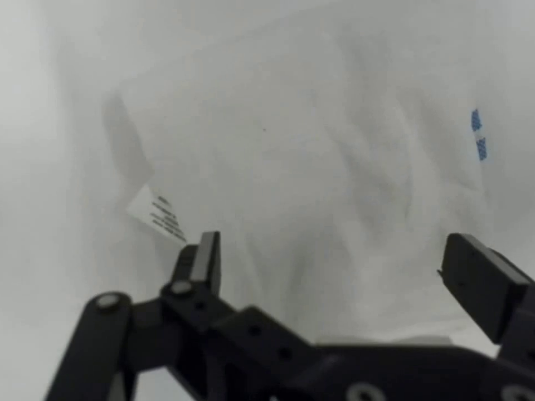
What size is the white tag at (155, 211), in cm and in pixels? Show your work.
True span ≈ 3.2 cm
Edges: (135, 196), (183, 231)
Span in pixels = √((183 - 135)² + (231 - 196)²) = 59 px
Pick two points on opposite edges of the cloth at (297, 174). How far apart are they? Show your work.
True span ≈ 17.1 cm
Edges: (152, 184), (479, 163)
Span in pixels = √((479 - 152)² + (184 - 163)²) = 328 px
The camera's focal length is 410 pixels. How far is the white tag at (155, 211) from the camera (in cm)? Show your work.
Distance from the camera = focal length × true span / span in pixels = 410 × 3.2 / 59 = 22.2 cm
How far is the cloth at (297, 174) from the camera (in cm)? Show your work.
Distance from the camera = focal length × true span / span in pixels = 410 × 17.1 / 328 = 21.4 cm
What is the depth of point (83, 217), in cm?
23.0
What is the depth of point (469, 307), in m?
0.143
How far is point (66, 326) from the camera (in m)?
0.254
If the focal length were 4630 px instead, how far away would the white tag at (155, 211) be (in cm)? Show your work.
Distance from the camera = focal length × true span / span in pixels = 4630 × 3.2 / 59 = 251.1 cm
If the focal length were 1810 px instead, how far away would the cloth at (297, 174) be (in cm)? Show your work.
Distance from the camera = focal length × true span / span in pixels = 1810 × 17.1 / 328 = 94.4 cm
